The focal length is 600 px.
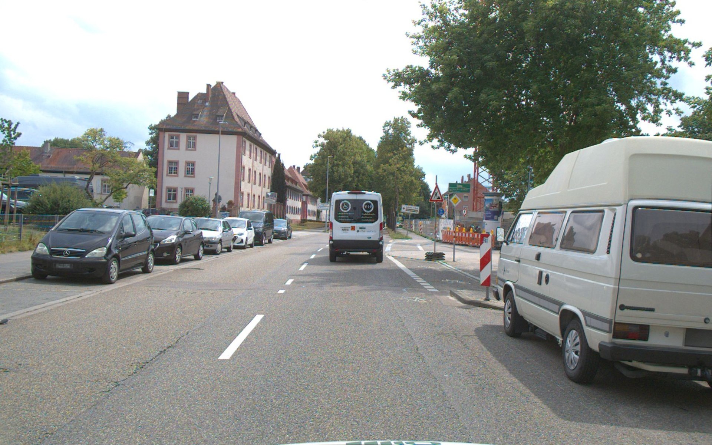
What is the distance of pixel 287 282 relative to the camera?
585 inches

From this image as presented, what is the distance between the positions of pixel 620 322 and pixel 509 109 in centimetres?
1486

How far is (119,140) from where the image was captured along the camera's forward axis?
98.2 ft

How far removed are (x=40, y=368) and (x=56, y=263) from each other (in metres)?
7.51

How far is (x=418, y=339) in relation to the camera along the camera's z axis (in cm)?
794

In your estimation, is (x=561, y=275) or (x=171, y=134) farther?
(x=171, y=134)

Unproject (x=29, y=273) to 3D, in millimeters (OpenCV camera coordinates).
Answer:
(-7683, 1209, 13817)

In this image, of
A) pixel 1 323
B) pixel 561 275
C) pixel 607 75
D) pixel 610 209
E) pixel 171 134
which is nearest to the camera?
pixel 610 209

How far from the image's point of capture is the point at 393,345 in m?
7.51

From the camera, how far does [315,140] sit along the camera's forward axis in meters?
77.7

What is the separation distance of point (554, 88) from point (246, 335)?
17.8m

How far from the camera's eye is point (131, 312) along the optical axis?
967cm

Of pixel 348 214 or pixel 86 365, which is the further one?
pixel 348 214

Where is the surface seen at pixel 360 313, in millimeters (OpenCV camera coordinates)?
(-25, 1511, 10048)

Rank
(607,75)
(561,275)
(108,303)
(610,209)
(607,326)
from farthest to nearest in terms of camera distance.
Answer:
(607,75) > (108,303) > (561,275) > (610,209) > (607,326)

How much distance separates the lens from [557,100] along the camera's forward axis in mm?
18643

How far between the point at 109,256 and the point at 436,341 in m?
8.36

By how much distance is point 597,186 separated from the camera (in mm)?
6431

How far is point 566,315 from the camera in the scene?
21.7 ft

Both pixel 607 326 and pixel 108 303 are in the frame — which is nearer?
pixel 607 326

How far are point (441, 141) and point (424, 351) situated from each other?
582 inches

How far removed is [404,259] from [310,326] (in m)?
16.5

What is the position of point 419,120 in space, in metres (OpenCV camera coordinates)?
(2.08, -3.36, 21.41)
